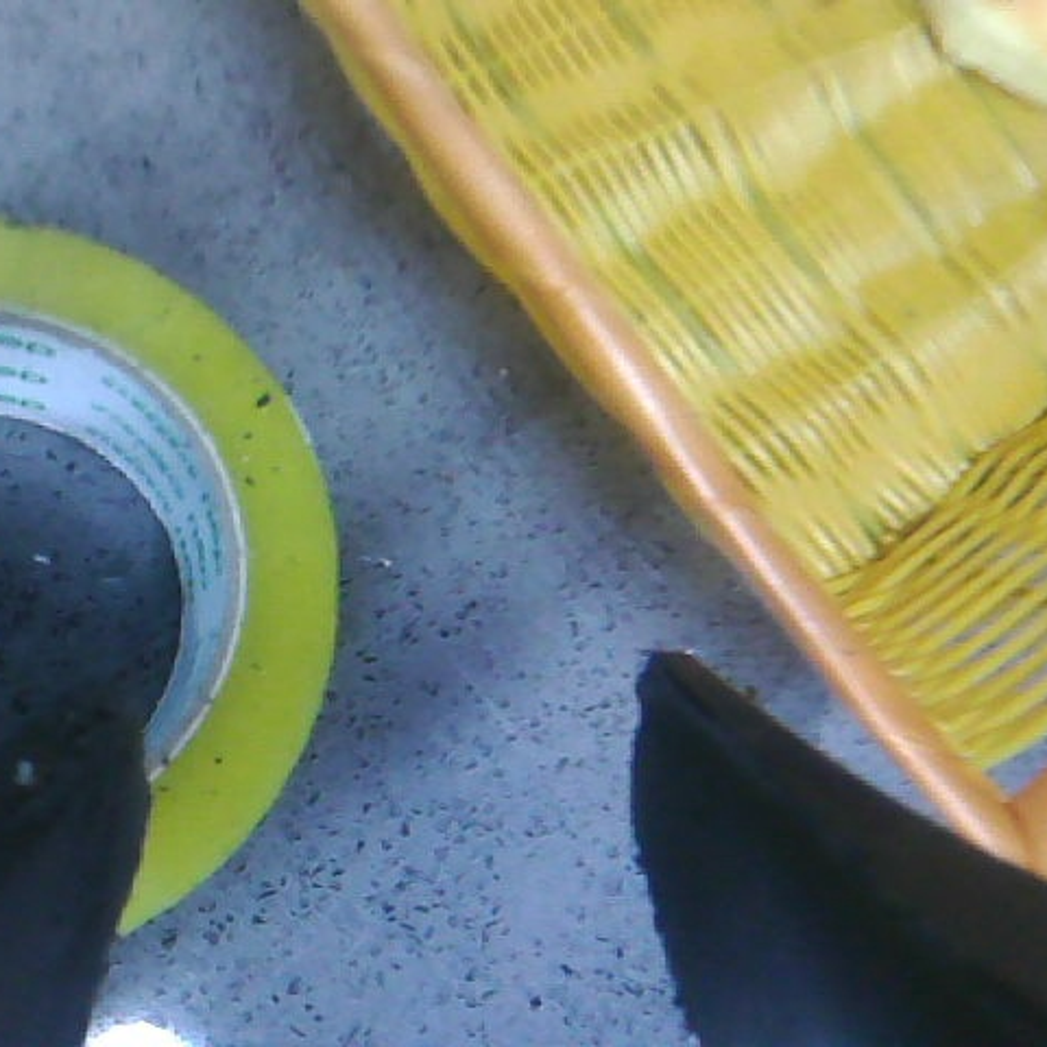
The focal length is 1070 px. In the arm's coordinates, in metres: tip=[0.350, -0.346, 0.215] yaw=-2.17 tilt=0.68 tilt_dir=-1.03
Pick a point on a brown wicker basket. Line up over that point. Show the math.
Brown wicker basket: at (797, 241)
Where the gripper would land: (277, 775)
Gap right in the picture ≈ 0.139 m
Gap up in the picture ≈ 0.132 m
Picture right, in the arm's axes = (cos(yaw), sin(yaw)) = (cos(-2.17), sin(-2.17)) = (-0.564, -0.826)
Picture up, in the arm's axes = (-sin(yaw), cos(yaw)) = (0.826, -0.564)
Move = gap right × picture right + gap up × picture up = 0.139 × (-0.564, -0.826) + 0.132 × (0.826, -0.564) = (0.031, -0.189) m
Target = tip + move = (0.350, -0.346) + (0.031, -0.189) = (0.381, -0.535) m
Distance to move = √(0.031² + (-0.189)²) = 0.192 m
Lined up to begin with (within 0.02 m)? 0.192 ≥ 0.02, so no
